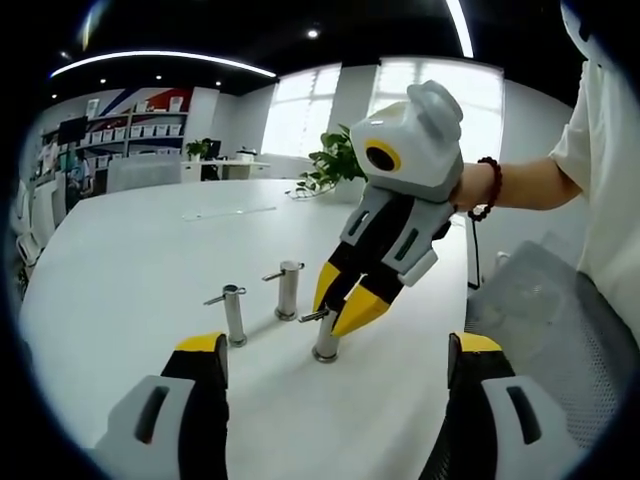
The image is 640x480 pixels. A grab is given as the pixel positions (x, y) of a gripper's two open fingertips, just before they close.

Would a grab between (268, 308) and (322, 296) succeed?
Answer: No

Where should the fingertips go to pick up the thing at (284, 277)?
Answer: [[267, 283], [300, 303]]

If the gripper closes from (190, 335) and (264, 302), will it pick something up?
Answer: No

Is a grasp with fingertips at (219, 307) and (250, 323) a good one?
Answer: Yes

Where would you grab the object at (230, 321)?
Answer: [[199, 319], [256, 313]]

